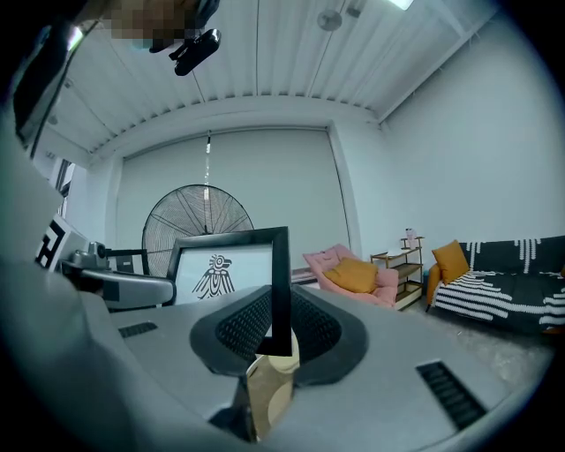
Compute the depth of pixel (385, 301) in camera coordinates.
790 mm.
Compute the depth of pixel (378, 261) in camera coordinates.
1284 mm.
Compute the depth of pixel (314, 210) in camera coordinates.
1562 mm.
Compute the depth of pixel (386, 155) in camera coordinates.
1585 mm.
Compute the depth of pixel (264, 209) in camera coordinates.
1489 mm.
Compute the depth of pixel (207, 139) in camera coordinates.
1473 mm.
